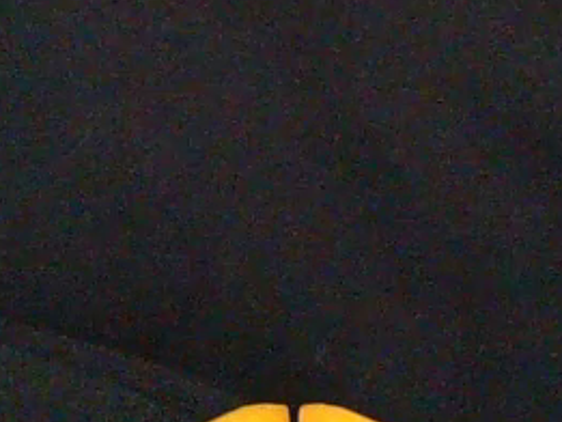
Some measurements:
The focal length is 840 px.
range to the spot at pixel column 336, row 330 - 6.0in.
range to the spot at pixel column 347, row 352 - 6.0in.
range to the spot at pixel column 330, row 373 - 5.9in.
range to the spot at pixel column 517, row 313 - 5.8in.
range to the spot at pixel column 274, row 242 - 6.1in.
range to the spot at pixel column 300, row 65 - 6.1in.
